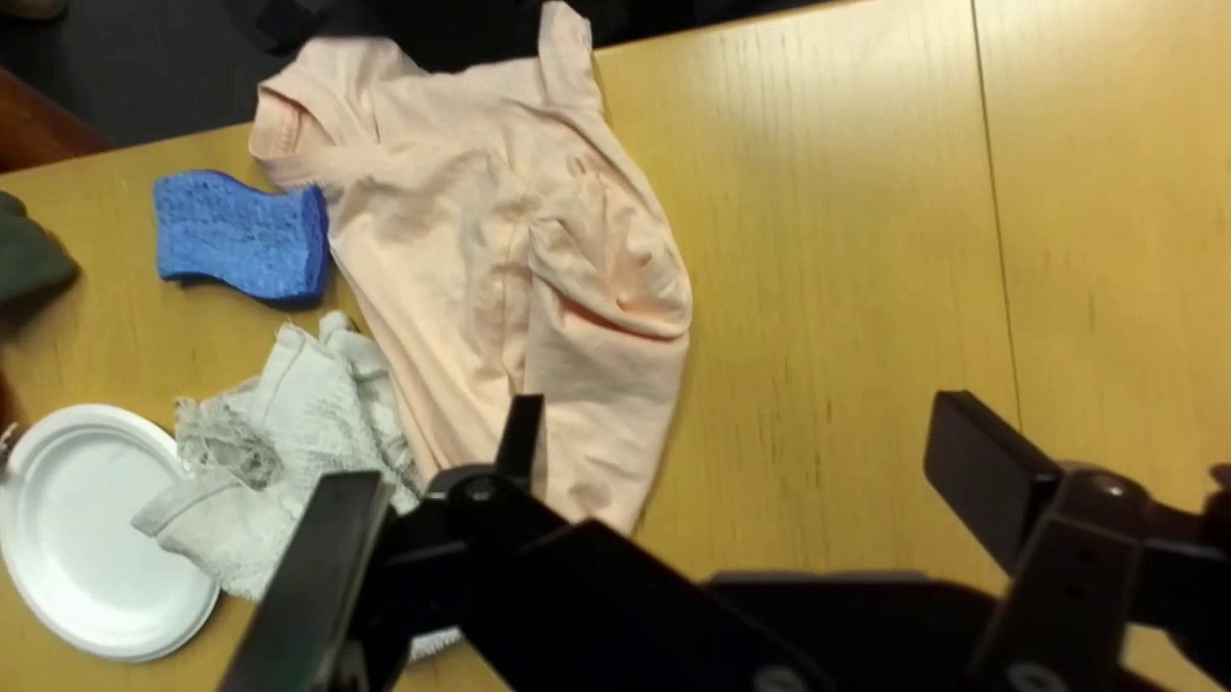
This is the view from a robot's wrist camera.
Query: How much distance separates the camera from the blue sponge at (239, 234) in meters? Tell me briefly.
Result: 0.425m.
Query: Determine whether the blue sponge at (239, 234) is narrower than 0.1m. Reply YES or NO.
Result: YES
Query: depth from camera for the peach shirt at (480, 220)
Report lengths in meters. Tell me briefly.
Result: About 0.412m.
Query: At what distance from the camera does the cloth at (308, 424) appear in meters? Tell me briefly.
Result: Close to 0.388m.
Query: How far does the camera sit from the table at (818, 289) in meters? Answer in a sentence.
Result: The depth is 0.393m.
